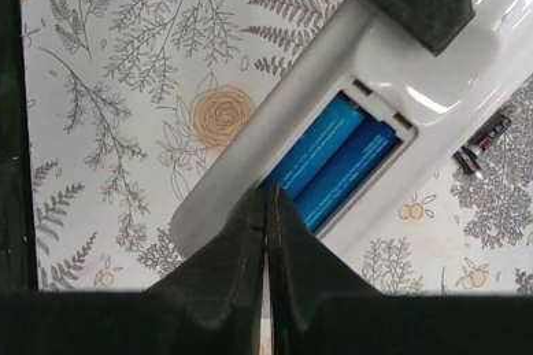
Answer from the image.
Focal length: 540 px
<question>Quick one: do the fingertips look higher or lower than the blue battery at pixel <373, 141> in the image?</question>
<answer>lower</answer>
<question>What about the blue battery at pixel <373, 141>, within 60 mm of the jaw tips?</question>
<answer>yes</answer>
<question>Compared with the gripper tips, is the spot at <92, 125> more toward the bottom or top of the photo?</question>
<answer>top</answer>
